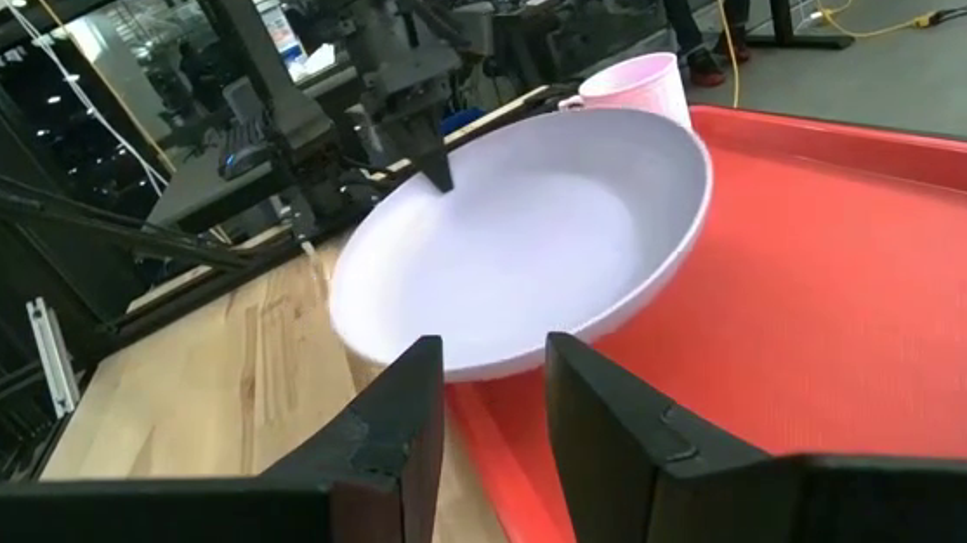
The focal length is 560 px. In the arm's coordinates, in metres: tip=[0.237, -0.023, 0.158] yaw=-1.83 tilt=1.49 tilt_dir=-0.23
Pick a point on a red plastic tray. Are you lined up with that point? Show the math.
Red plastic tray: pixel (806, 337)
Going straight down, the gripper lands: below the image
Offset right in the image ≈ 0.126 m
Offset up in the image ≈ 0.160 m
Image right, in the arm's axes = (cos(yaw), sin(yaw)) = (cos(-1.83), sin(-1.83)) = (-0.256, -0.967)
Image up, in the arm's axes = (-sin(yaw), cos(yaw)) = (0.967, -0.256)
Move = offset right * image right + offset up * image up = 0.126 * (-0.256, -0.967) + 0.160 * (0.967, -0.256) = (0.122, -0.163) m
Target = tip + move = (0.237, -0.023) + (0.122, -0.163) = (0.359, -0.186) m
Distance to move = sqrt(0.122^2 + (-0.163)^2) = 0.204 m
Lined up (within 0.02 m)? 0.204 >= 0.02, so no
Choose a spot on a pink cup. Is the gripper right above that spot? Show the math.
Pink cup: pixel (638, 84)
Going straight down, the gripper lands: below the image
Offset right in the image ≈ 0.142 m
Offset up in the image ≈ 0.400 m
Image right, in the arm's axes = (cos(yaw), sin(yaw)) = (cos(-1.83), sin(-1.83)) = (-0.256, -0.967)
Image up, in the arm's axes = (-sin(yaw), cos(yaw)) = (0.967, -0.256)
Move = offset right * image right + offset up * image up = 0.142 * (-0.256, -0.967) + 0.400 * (0.967, -0.256) = (0.350, -0.240) m
Target = tip + move = (0.237, -0.023) + (0.350, -0.240) = (0.587, -0.263) m
Distance to move = sqrt(0.350^2 + (-0.240)^2) = 0.424 m
Lined up (within 0.02 m)? 0.424 >= 0.02, so no
